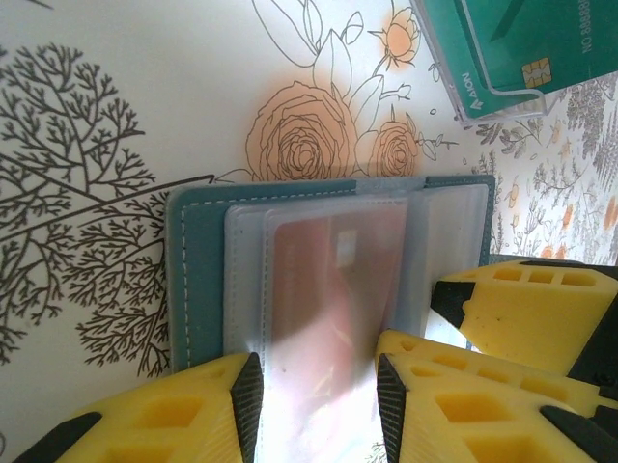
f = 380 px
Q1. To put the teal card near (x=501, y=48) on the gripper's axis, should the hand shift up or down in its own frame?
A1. up

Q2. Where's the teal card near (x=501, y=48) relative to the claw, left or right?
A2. right

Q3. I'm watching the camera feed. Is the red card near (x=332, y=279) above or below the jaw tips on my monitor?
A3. above

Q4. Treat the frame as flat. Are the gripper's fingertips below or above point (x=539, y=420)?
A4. above

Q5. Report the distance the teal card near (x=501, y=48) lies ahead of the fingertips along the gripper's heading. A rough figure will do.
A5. 0.08 m

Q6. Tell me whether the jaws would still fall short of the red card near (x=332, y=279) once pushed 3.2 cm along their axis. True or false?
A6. false

